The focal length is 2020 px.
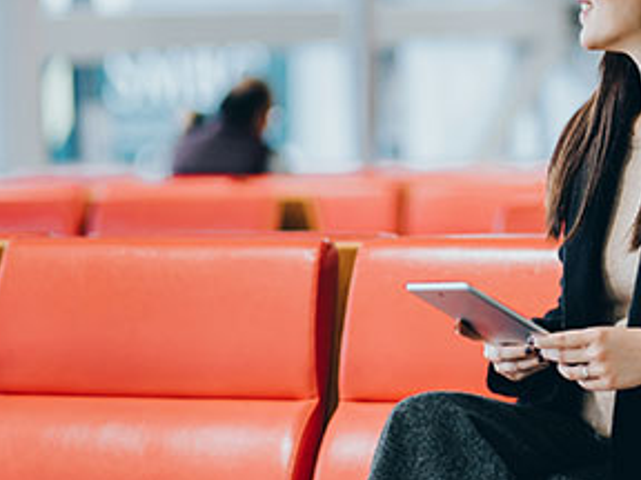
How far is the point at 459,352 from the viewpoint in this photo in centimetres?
381

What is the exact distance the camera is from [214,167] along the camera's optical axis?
10.8 m

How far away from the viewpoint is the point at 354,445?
12.5ft

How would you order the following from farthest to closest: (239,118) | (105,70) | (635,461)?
(105,70) → (239,118) → (635,461)

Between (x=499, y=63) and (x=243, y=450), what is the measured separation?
18.9 metres

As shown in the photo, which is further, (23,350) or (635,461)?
(23,350)

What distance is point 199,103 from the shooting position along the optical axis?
67.9 ft

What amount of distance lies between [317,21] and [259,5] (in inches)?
23.9

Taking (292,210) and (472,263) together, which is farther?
(292,210)

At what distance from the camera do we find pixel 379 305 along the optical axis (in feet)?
12.8

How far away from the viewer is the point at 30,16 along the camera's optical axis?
16.9 metres

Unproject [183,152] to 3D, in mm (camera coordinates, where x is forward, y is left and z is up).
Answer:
(10985, 741, 478)

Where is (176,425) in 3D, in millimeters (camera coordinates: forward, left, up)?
(3959, 277, -360)

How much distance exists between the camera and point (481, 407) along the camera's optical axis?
121 inches

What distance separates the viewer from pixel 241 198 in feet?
23.7

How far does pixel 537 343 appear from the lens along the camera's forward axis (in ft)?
9.49

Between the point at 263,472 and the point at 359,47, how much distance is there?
11568mm

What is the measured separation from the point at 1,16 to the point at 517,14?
6.61 m

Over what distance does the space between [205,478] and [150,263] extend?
467 millimetres

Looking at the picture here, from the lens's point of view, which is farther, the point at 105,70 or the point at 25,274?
the point at 105,70

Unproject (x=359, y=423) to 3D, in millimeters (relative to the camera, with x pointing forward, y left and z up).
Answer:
(3835, -74, -346)

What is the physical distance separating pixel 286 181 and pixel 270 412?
525cm

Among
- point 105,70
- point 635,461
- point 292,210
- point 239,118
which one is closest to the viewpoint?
point 635,461
